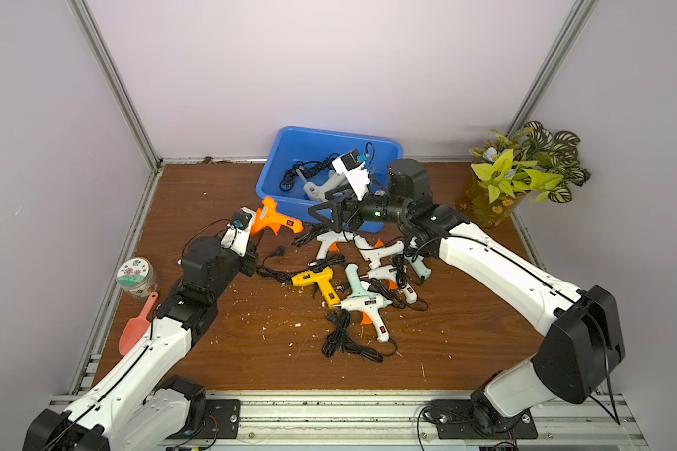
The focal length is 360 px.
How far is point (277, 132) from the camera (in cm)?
116.4
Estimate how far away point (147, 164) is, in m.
1.251
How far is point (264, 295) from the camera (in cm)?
94.0
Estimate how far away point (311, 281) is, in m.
0.933
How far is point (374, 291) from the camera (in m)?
0.928
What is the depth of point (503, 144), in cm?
98.7
